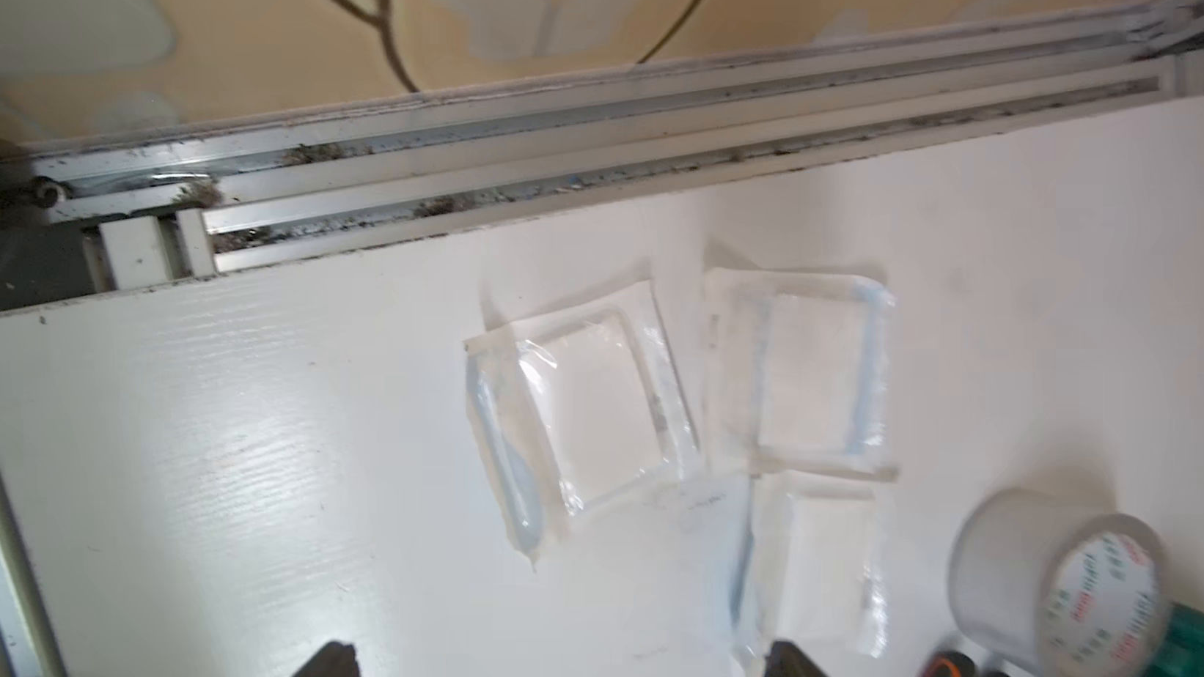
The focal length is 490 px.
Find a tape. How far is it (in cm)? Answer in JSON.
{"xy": [1098, 617], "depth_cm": 28.2}
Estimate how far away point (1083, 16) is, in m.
0.303
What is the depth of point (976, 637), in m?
0.290
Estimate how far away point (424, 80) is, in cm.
23.1
